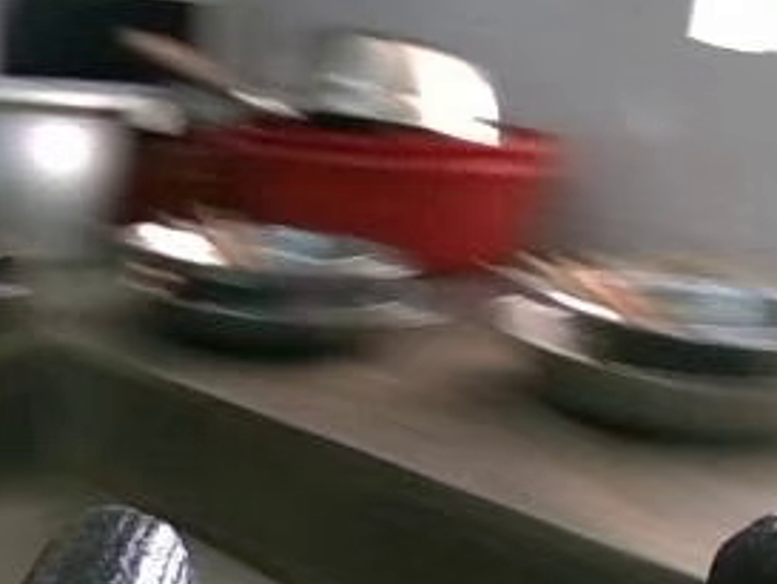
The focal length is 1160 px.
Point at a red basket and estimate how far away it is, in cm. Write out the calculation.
Pixel: (445, 200)
Endpoints: (234, 196), (541, 200)
Apparent size = √((541 − 234)² + (200 − 196)²) = 307 px
True size ≈ 24.5 cm
Depth = focal length × true size / apparent size = 1160 × 24.5 / 307 = 92.6 cm
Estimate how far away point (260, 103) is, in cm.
89.2
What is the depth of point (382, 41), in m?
0.890
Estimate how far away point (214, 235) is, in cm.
72.6
